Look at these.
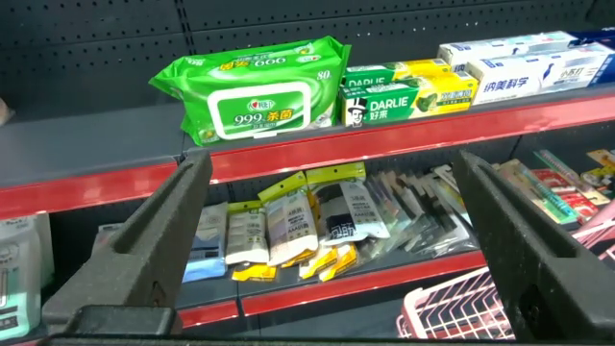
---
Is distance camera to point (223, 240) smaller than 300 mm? nope
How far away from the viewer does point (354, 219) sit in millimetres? around 831 mm
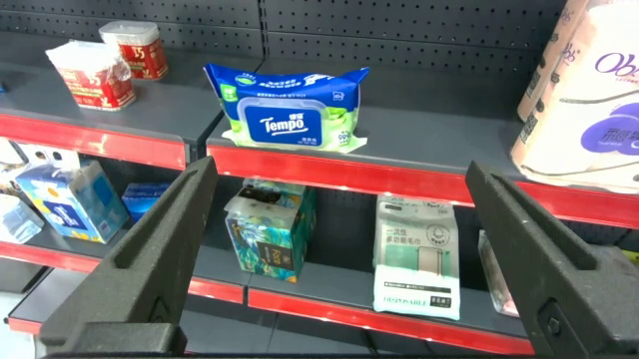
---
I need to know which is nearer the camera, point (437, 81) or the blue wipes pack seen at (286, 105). the blue wipes pack seen at (286, 105)
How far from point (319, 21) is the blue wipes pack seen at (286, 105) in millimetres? around 293 mm
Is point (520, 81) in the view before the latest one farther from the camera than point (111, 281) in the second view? yep
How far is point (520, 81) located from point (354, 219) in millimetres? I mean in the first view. around 491 mm
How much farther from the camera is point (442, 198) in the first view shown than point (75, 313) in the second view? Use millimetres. 983 mm
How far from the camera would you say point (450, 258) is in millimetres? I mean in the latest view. around 690 mm
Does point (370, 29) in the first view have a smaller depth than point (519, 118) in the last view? nope
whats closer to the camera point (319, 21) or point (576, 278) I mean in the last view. point (576, 278)
